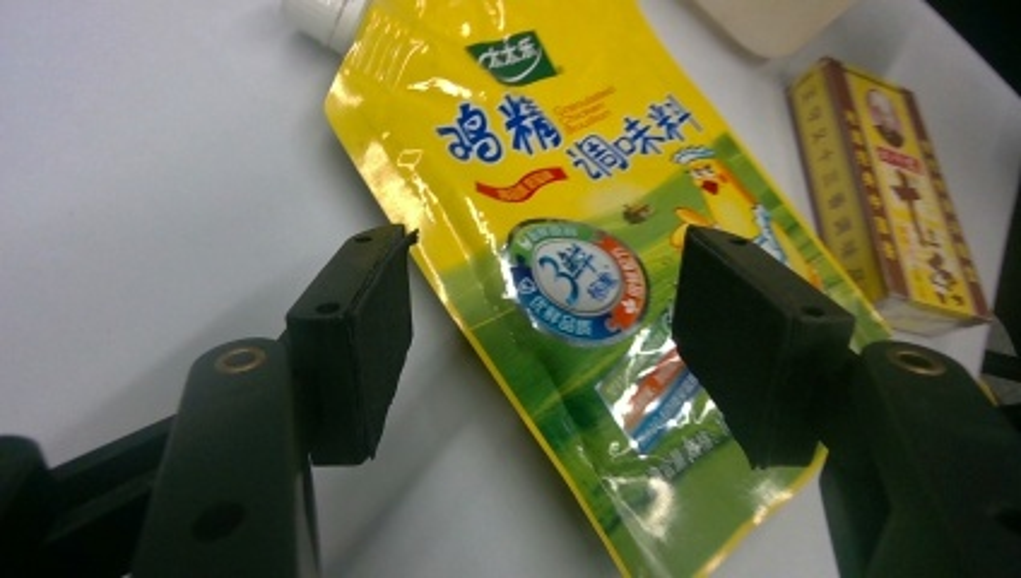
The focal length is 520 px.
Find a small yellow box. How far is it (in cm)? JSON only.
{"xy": [887, 222], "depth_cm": 20.6}
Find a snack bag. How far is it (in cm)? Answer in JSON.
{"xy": [540, 145], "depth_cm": 17.1}
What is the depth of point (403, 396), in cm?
13.3
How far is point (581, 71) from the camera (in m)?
0.195
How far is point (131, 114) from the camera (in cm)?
13.5
